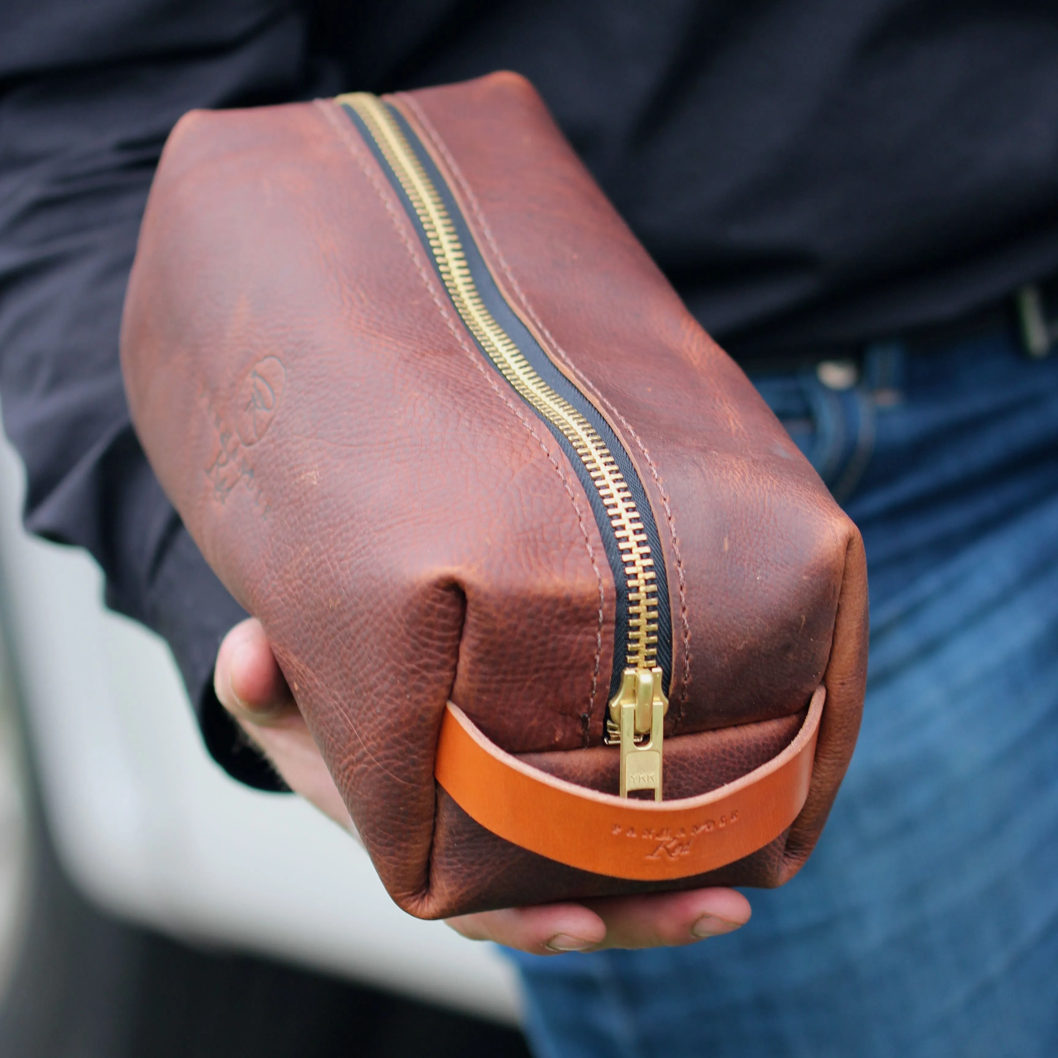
What distance separates the tan leather strap near (x=624, y=820) from the camera?
(1) 13 cm (2) 23 cm (3) 39 cm
-> (3) 39 cm
The brown leather toiletry bag near (x=490, y=499) or the surface at (x=891, y=0): which one is farther away from the camera?
(1) the brown leather toiletry bag near (x=490, y=499) (2) the surface at (x=891, y=0)
-> (2) the surface at (x=891, y=0)
Give me the direct distance from the brass zipper near (x=581, y=436) to the brown leather toiletry bag near (x=490, y=499).
(1) 1 cm (2) 2 cm (3) 3 cm
-> (3) 3 cm
For the log: distance between the tan leather strap near (x=624, y=820) and the surface at (x=188, y=258)?
(1) 33 cm (2) 19 cm
-> (2) 19 cm
Looking at this photo, what's the depth of the brass zipper near (x=581, y=436)?
(1) 18 cm (2) 40 cm
-> (2) 40 cm
The surface at (x=553, y=820) is how far from the camera?
(1) 19 cm (2) 39 cm
-> (2) 39 cm
the surface at (x=188, y=258) further than 20 cm from cam
(1) Yes (2) No
-> (1) Yes
Tell me the distance from the viewpoint to the surface at (x=91, y=221).
(1) 10 cm (2) 51 cm (3) 18 cm (4) 30 cm
-> (2) 51 cm
